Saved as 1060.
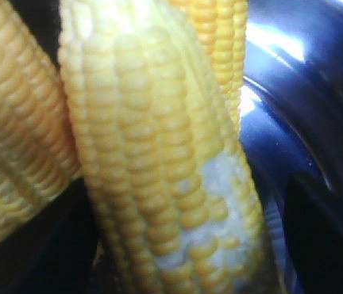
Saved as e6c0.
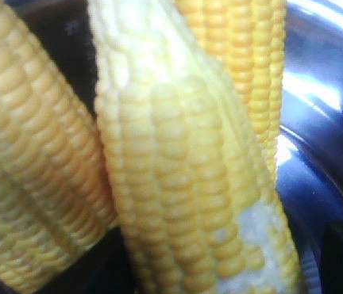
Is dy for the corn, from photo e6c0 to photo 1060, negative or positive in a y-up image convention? positive
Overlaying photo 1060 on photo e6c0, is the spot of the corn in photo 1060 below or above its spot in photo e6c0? above
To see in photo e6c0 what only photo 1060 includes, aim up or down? down
